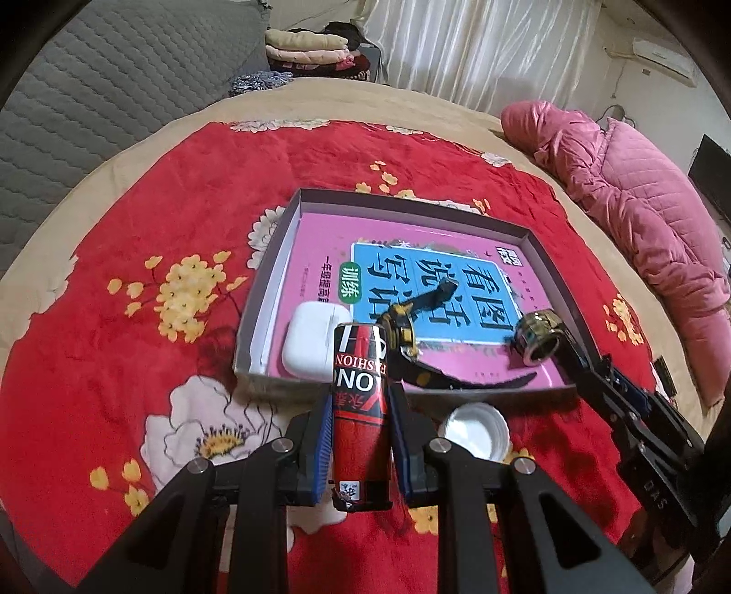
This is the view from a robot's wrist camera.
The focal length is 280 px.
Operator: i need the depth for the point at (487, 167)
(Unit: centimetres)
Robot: 50.3
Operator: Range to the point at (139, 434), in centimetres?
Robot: 13.0
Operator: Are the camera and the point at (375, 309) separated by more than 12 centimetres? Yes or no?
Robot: yes
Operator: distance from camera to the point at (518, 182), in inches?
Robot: 18.1
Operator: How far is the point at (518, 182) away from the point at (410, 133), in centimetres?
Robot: 26.4
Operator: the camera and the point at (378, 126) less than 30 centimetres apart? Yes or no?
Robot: no
